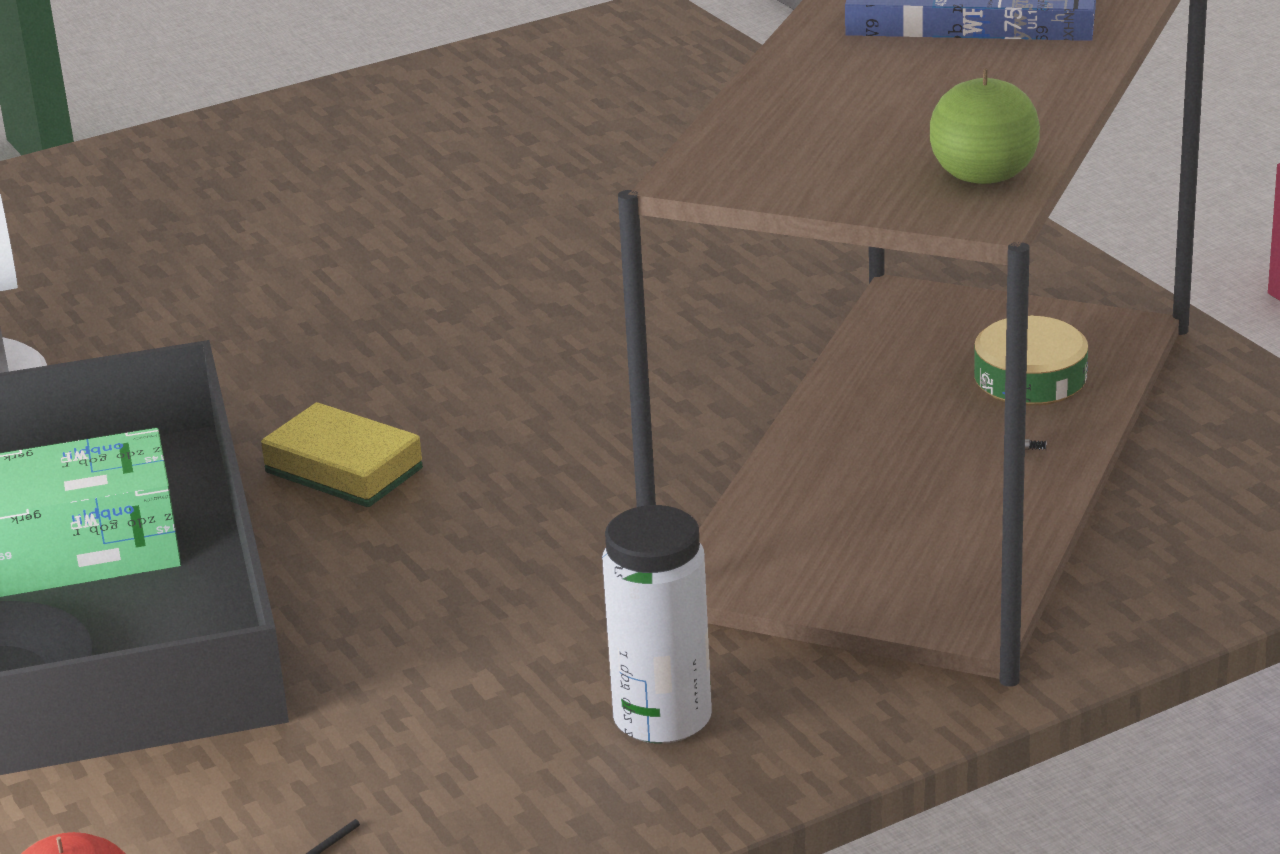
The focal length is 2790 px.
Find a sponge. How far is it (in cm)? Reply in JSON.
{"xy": [342, 454], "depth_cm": 205.2}
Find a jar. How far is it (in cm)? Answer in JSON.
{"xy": [657, 624], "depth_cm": 172.6}
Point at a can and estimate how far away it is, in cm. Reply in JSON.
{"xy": [1046, 360], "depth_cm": 208.0}
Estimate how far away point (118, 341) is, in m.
2.281
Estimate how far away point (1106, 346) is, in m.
2.164
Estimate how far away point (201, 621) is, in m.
1.920
